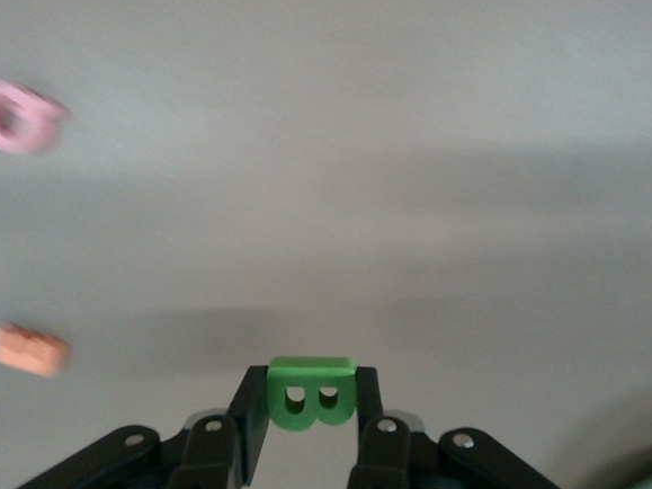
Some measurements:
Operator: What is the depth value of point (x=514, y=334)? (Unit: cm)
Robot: 24.3
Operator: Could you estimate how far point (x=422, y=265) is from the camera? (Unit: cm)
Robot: 23.6
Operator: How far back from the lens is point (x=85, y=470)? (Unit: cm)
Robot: 10.0
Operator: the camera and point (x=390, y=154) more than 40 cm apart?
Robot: No.
